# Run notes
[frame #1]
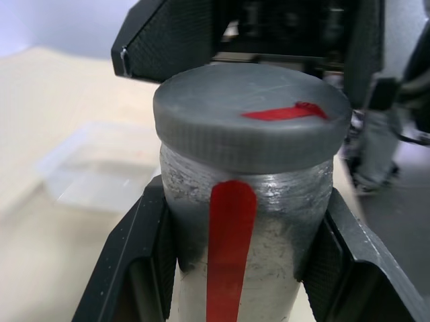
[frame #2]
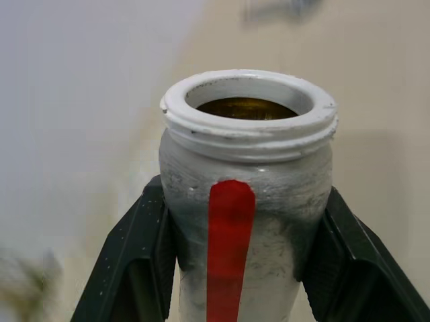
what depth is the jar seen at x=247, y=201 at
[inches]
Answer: about 2.2 inches
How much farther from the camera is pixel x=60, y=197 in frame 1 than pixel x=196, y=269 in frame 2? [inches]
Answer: 7.2 inches
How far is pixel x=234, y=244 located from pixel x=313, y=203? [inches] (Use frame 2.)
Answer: about 0.8 inches
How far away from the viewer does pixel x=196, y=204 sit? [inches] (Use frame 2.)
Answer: about 2.4 inches
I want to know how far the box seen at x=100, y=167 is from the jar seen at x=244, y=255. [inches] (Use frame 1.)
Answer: about 10.5 inches
